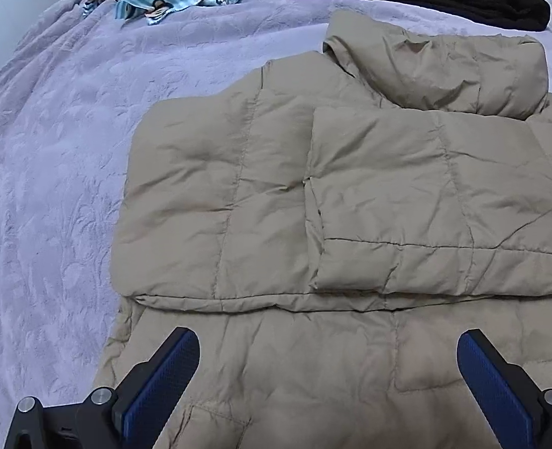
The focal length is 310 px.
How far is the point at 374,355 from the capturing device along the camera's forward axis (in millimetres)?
169

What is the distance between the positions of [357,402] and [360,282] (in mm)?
72

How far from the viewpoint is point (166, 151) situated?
0.764 ft

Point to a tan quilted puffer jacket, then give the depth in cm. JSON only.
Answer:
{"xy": [373, 209], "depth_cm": 18.3}

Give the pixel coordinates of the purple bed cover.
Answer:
(32,198)

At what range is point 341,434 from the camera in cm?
14.4

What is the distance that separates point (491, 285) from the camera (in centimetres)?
16.0

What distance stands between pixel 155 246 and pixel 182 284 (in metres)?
0.036

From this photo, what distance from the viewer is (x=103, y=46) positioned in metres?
0.416

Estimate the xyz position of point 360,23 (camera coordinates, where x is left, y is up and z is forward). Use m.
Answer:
(-0.076, 0.203, 0.259)

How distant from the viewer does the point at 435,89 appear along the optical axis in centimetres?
23.4

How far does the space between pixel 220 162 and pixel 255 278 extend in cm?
9.4

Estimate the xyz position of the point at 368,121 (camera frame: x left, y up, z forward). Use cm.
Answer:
(-6.5, 7.6, 21.3)

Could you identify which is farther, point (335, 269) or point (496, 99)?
point (496, 99)

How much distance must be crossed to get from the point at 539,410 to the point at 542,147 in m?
0.238

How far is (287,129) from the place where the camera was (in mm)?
229

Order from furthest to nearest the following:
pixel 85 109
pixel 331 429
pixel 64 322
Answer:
1. pixel 85 109
2. pixel 64 322
3. pixel 331 429

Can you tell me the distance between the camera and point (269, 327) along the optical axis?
0.187 meters

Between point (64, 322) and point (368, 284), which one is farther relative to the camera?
point (64, 322)
